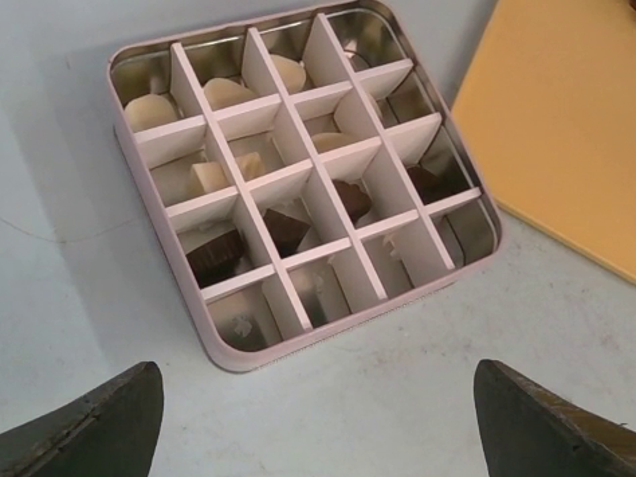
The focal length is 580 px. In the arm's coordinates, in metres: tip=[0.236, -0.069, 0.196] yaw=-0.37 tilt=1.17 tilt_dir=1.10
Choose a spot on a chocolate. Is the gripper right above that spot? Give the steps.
Chocolate: pixel (214, 259)
Going straight down, the gripper lands at: (243, 422)
Offset right in the image ≈ -0.022 m
Offset up in the image ≈ 0.087 m
Image right, in the arm's axes = (cos(yaw), sin(yaw)) = (cos(-0.37), sin(-0.37)) = (0.932, -0.362)
Image up, in the arm's axes = (-sin(yaw), cos(yaw)) = (0.362, 0.932)
Move = offset right × image right + offset up × image up = -0.022 × (0.932, -0.362) + 0.087 × (0.362, 0.932) = (0.011, 0.089) m
Goal = tip + move = (0.236, -0.069) + (0.011, 0.089) = (0.247, 0.020) m
Distance to move = √(0.011² + 0.089²) = 0.090 m
Lined up (within 0.02 m)? 0.090 ≥ 0.02, so no
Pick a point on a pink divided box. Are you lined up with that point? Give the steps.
Pink divided box: pixel (356, 100)
Going straight down, the gripper lands at: (243, 422)
Offset right in the image ≈ 0.055 m
Offset up in the image ≈ 0.187 m
Image right, in the arm's axes = (cos(yaw), sin(yaw)) = (cos(-0.37), sin(-0.37)) = (0.932, -0.362)
Image up, in the arm's axes = (-sin(yaw), cos(yaw)) = (0.362, 0.932)
Move = offset right × image right + offset up × image up = 0.055 × (0.932, -0.362) + 0.187 × (0.362, 0.932) = (0.119, 0.154) m
Goal = tip + move = (0.236, -0.069) + (0.119, 0.154) = (0.355, 0.085) m
Distance to move = √(0.119² + 0.154²) = 0.195 m
Lined up (within 0.02 m)? 0.195 ≥ 0.02, so no
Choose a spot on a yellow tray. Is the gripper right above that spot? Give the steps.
Yellow tray: pixel (592, 116)
Going straight down, the gripper lands at: (243, 422)
Offset right in the image ≈ 0.265 m
Offset up in the image ≈ 0.239 m
Image right, in the arm's axes = (cos(yaw), sin(yaw)) = (cos(-0.37), sin(-0.37)) = (0.932, -0.362)
Image up, in the arm's axes = (-sin(yaw), cos(yaw)) = (0.362, 0.932)
Move = offset right × image right + offset up × image up = 0.265 × (0.932, -0.362) + 0.239 × (0.362, 0.932) = (0.333, 0.127) m
Goal = tip + move = (0.236, -0.069) + (0.333, 0.127) = (0.569, 0.058) m
Distance to move = √(0.333² + 0.127²) = 0.356 m
Lined up (within 0.02 m)? 0.356 ≥ 0.02, so no
